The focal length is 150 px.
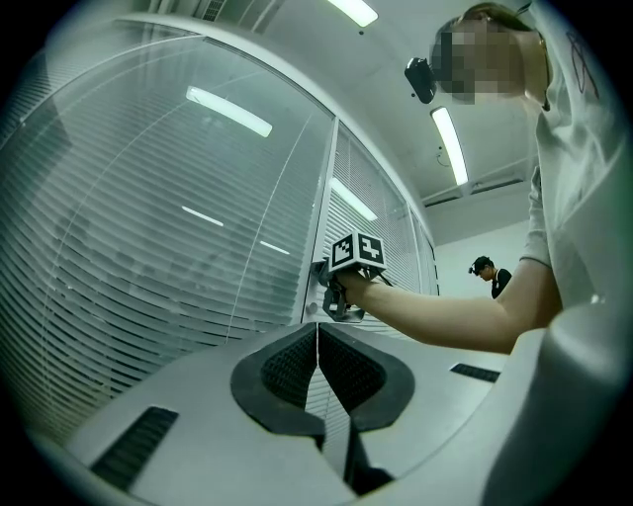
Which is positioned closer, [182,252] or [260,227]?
[182,252]

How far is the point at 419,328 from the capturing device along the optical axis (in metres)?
0.16

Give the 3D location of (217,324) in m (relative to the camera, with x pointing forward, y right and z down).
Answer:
(0.257, -0.202, 0.149)

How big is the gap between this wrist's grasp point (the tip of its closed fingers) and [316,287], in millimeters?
298

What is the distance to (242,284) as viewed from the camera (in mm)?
313

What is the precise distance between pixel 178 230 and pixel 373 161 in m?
1.47

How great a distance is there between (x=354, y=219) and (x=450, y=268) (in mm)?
2798

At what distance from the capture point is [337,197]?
0.63 meters

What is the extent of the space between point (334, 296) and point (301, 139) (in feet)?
2.17

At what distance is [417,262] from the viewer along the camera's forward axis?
1.27 metres

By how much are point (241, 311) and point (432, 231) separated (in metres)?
3.81

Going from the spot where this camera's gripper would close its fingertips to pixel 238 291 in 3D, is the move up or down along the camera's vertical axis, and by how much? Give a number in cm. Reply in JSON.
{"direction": "down", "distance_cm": 3.2}

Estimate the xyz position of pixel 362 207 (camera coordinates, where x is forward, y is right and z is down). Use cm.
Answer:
(76.2, 25.3, -24.5)

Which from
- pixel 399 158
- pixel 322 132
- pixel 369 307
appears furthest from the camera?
pixel 399 158

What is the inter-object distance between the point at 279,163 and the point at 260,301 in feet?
1.45

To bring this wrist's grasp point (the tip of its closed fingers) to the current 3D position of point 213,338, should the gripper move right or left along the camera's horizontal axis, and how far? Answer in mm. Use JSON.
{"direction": "left", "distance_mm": 216}

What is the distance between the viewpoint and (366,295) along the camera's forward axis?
228mm

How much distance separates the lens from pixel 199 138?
0.29 m

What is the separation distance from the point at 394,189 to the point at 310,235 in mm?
1397

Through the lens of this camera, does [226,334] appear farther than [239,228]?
No

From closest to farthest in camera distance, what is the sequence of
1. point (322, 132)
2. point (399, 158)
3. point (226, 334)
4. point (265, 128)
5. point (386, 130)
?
point (226, 334), point (265, 128), point (322, 132), point (386, 130), point (399, 158)

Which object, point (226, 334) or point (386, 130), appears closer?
point (226, 334)

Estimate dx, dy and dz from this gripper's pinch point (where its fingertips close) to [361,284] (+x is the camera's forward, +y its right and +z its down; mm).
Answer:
(134, 70, 0)

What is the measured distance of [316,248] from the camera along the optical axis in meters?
0.44

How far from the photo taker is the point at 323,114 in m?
0.81

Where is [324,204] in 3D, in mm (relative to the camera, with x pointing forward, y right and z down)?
(514, 34, -172)

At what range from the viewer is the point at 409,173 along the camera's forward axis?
8.821 feet
